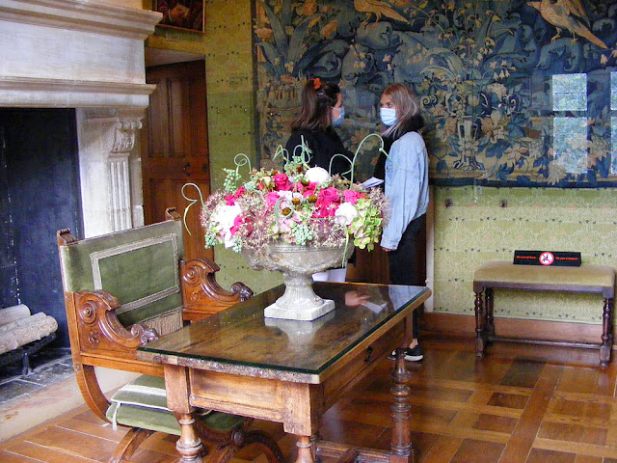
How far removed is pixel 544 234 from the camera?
5125 mm

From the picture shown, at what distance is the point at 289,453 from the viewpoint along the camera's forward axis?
346 cm

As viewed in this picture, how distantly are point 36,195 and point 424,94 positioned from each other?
2758 mm

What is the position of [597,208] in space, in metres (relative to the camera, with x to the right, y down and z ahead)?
(1.98, -0.16, 4.98)

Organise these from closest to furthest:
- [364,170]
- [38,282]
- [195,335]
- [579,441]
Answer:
[195,335]
[579,441]
[38,282]
[364,170]

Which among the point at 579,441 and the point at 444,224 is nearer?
the point at 579,441

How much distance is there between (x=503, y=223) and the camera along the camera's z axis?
5219 mm

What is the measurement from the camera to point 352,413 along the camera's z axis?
155 inches

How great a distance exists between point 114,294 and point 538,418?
229 cm

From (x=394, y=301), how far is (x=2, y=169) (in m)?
2.74

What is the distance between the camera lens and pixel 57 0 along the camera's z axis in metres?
3.85

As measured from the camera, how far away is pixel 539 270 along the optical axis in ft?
15.9

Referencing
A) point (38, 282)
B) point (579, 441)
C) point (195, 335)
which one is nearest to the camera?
point (195, 335)

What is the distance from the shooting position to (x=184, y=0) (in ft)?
18.4

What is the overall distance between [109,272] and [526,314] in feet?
10.8

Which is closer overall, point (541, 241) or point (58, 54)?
point (58, 54)

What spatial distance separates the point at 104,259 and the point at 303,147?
3.24 ft

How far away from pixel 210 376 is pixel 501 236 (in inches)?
133

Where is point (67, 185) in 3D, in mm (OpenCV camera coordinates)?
(-1506, -286, 4527)

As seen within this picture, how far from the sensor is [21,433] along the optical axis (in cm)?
378

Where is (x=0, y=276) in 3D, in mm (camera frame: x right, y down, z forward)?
(-1922, 280, 4531)

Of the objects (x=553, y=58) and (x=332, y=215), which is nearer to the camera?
(x=332, y=215)

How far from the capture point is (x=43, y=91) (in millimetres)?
3830
